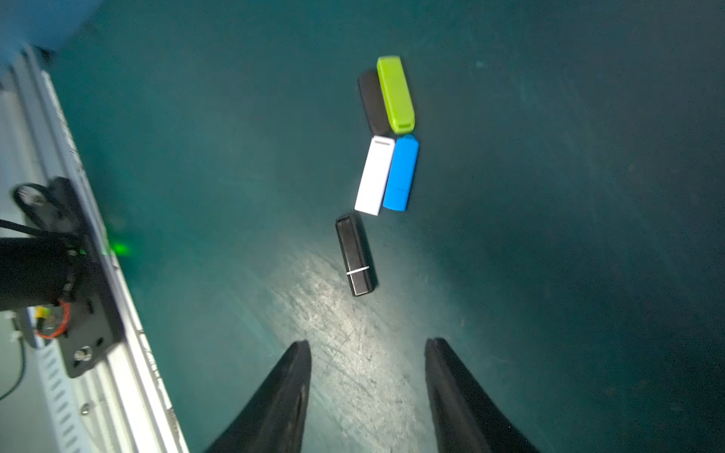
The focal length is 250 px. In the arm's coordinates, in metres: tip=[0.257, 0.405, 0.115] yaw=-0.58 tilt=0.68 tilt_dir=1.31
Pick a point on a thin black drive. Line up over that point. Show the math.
Thin black drive: at (358, 271)
Spot straight below the gripper: (394, 315)
Offset right in the image ≈ -0.026 m
Offset up in the image ≈ 0.030 m
Image right, in the arm's axes = (cos(yaw), sin(yaw)) = (cos(-0.58), sin(-0.58)) = (0.836, -0.548)
Image up, in the arm's axes = (-sin(yaw), cos(yaw)) = (0.548, 0.836)
Move = offset right × image right + offset up × image up = -0.026 × (0.836, -0.548) + 0.030 × (0.548, 0.836) = (-0.005, 0.039) m
New position = tip + move = (0.257, 0.405) + (-0.005, 0.039) = (0.252, 0.444) m
Distance to move = √((-0.005)² + 0.039²) = 0.039 m
Lined up before moving (within 0.02 m)? 0.039 ≥ 0.02, so no
